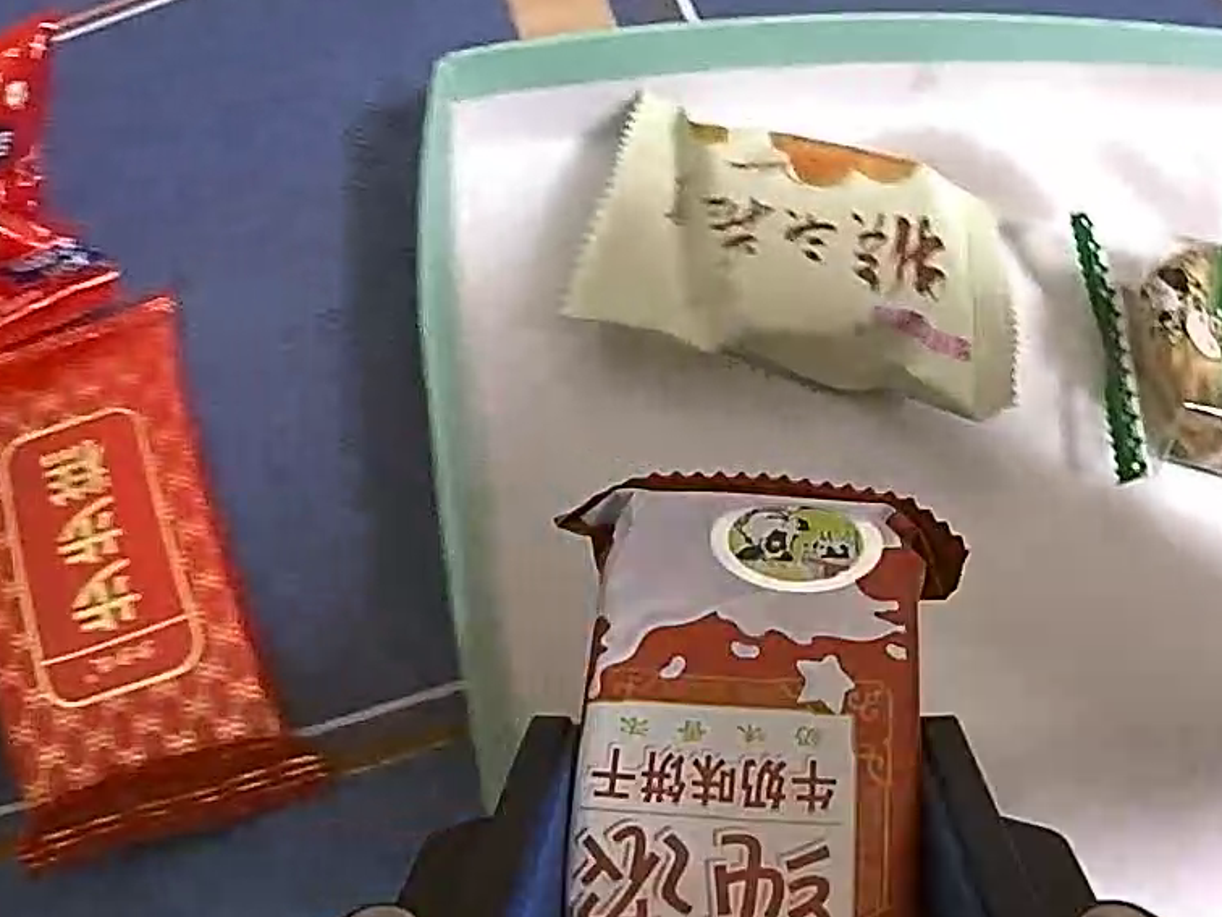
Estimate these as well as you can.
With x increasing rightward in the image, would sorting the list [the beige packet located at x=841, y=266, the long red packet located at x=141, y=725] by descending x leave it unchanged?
yes
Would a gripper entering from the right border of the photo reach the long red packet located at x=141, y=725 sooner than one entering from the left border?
no
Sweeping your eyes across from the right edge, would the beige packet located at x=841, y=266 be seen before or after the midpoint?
before
